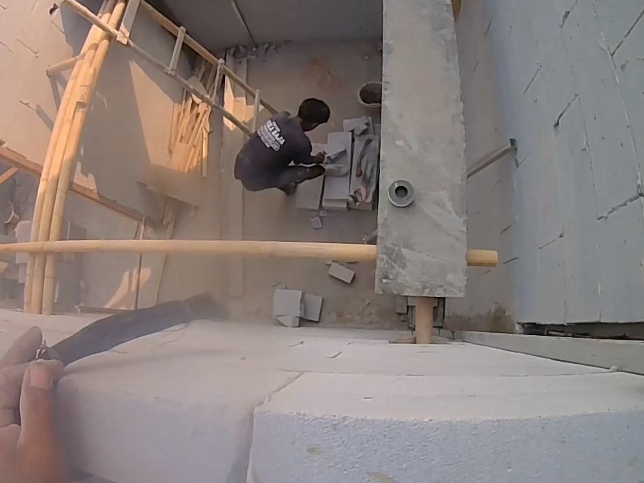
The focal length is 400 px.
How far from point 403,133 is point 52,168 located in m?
1.80

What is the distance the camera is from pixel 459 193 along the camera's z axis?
4.322ft

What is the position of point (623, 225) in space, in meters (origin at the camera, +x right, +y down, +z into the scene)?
(0.643, -0.052, 0.677)

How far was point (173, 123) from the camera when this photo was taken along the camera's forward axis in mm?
3805

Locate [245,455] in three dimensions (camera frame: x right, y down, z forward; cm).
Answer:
(-5.0, 13.3, 22.2)

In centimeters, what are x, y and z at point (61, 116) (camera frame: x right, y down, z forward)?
(-148.6, -75.1, 185.3)

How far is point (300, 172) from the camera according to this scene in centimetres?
283.8

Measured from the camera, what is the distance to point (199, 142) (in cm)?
386.8

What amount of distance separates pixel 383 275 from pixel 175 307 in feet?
2.95

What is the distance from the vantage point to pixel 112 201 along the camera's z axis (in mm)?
3136

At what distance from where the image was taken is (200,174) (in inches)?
150.12

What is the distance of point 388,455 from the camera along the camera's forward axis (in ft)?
0.70

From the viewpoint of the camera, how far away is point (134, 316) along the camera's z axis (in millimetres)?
393

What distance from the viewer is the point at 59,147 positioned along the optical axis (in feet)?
5.98
